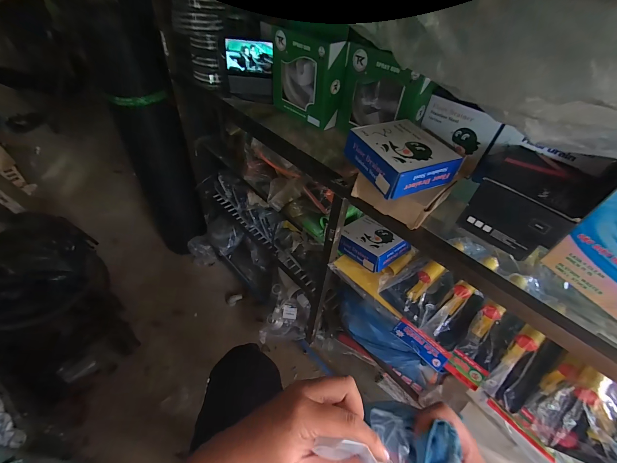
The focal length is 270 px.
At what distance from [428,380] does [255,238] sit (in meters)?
0.75

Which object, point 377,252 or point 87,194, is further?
point 87,194

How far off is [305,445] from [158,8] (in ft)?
3.31

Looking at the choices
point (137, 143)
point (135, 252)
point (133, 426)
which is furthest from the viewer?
point (135, 252)

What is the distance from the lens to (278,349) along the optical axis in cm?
120.0

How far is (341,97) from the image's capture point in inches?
24.32

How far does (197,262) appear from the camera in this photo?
1.44m

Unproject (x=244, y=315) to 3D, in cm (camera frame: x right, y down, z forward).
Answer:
(-29.9, 39.4, 126.2)

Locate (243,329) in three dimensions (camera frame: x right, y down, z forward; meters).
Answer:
(-0.295, 0.443, 1.223)

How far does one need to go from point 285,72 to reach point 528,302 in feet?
2.20

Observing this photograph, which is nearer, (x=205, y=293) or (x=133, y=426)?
(x=133, y=426)

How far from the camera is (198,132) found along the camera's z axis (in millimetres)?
1016

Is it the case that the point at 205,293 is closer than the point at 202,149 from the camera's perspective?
No

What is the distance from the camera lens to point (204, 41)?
0.74 metres

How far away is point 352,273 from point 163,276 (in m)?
1.08

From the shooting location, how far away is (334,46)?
20.92 inches

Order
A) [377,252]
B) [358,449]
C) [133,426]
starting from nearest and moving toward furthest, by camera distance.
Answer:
[358,449]
[377,252]
[133,426]

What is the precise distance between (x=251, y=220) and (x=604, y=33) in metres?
1.05

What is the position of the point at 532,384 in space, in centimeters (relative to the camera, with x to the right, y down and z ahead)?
(41.8, 28.6, 50.6)

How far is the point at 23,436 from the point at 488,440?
3.823ft

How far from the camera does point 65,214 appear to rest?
1.34 metres

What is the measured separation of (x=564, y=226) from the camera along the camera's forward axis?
0.35m

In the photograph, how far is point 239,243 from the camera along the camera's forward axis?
126.3 centimetres
